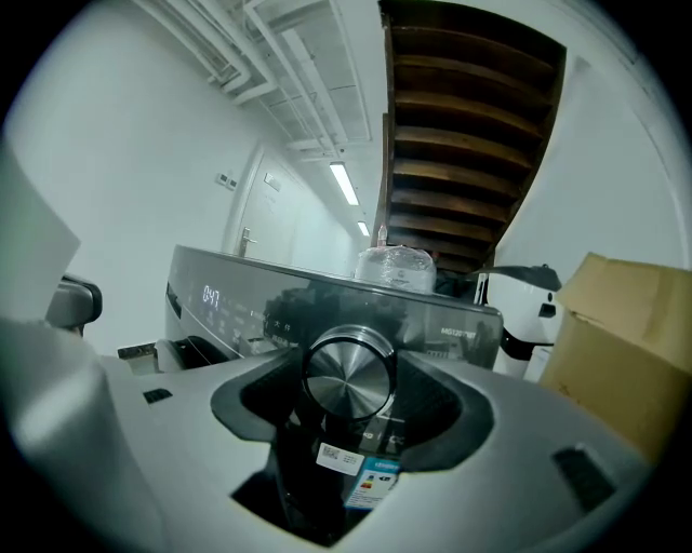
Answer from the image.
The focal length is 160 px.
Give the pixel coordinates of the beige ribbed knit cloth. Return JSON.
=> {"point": null}
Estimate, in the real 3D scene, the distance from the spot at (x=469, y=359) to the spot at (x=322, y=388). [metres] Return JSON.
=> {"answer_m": 0.100}
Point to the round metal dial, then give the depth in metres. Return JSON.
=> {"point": [348, 377], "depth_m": 0.089}
